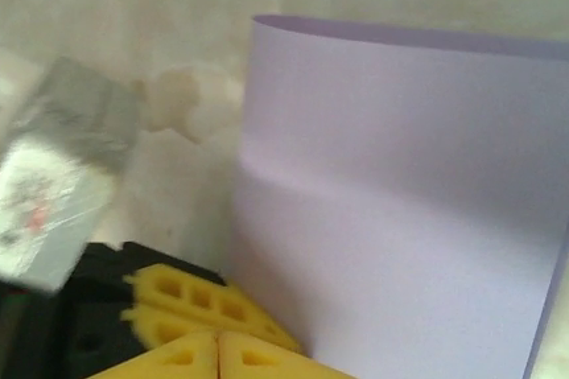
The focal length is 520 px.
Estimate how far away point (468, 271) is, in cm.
13.8
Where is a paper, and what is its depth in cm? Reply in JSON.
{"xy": [452, 237], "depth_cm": 14.0}
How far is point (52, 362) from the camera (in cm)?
12.9
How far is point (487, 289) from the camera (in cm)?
13.5
